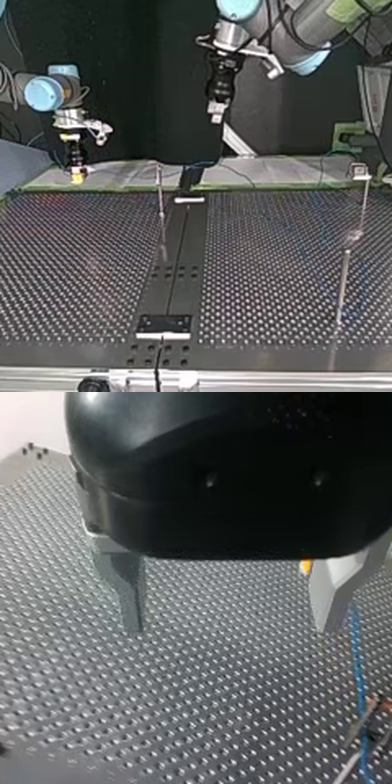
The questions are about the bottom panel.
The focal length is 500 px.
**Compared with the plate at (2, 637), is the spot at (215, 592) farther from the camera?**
Yes.

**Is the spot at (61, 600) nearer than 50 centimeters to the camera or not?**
No.

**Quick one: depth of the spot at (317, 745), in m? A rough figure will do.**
0.55 meters.

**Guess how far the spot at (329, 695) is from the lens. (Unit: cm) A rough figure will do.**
62 centimeters.

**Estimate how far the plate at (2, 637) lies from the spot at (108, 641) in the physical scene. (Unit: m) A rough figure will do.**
0.12 meters.

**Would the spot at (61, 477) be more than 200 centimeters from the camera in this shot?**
No.

